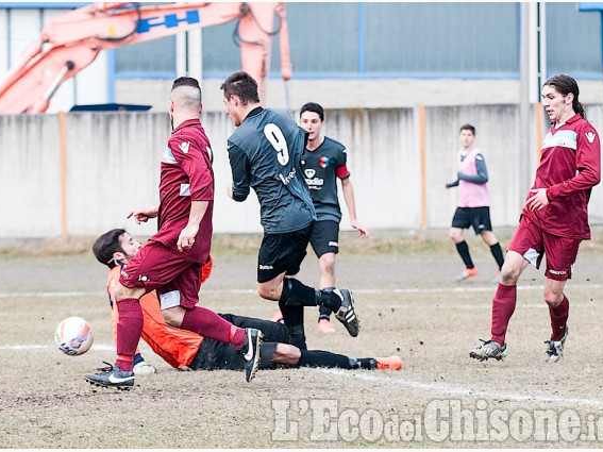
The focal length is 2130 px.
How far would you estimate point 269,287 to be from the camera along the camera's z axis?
15350 mm

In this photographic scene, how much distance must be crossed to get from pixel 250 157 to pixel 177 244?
132 cm

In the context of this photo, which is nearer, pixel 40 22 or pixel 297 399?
pixel 297 399

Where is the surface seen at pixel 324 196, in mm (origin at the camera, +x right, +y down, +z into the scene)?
(214, -272, 19502)

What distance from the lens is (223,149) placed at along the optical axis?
39.4 metres

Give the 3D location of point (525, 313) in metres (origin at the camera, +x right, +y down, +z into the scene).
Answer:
(2.28, 0.89, 21.75)

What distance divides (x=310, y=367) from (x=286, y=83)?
35.3 metres

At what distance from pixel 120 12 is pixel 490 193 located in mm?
13589

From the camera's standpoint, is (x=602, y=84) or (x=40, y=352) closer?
(x=40, y=352)

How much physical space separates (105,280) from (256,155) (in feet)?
57.6

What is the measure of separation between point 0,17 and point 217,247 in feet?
80.5

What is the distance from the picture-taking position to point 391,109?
131ft

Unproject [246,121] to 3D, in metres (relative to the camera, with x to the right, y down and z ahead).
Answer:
(-0.37, -0.70, 14.24)

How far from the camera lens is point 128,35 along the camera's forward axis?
49569 millimetres

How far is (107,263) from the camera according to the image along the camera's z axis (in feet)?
50.5

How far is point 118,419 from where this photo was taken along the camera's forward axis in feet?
39.1

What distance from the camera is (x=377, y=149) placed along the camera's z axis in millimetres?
39697

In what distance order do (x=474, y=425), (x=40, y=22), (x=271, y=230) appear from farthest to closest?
(x=40, y=22)
(x=271, y=230)
(x=474, y=425)

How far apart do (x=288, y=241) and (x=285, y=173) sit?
0.72m

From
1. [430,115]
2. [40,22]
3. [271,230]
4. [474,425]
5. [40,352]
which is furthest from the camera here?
[40,22]

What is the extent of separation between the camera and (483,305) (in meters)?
23.2

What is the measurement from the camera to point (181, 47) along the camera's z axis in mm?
61510
